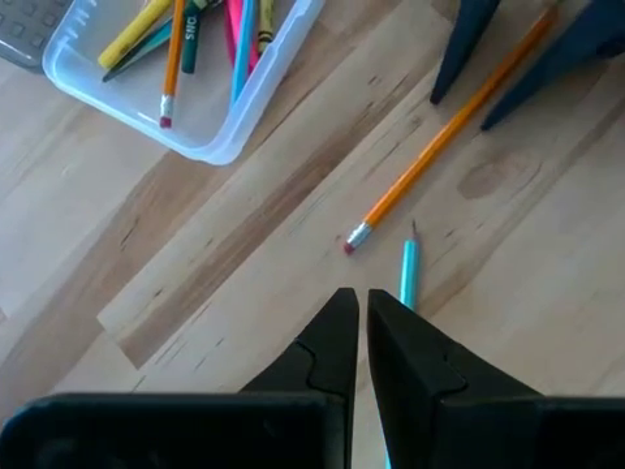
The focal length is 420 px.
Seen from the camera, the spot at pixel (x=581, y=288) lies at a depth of 21.0 centimetres.
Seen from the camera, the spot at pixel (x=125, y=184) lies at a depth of 27.5 centimetres.
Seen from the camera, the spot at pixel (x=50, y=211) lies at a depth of 28.4 centimetres.
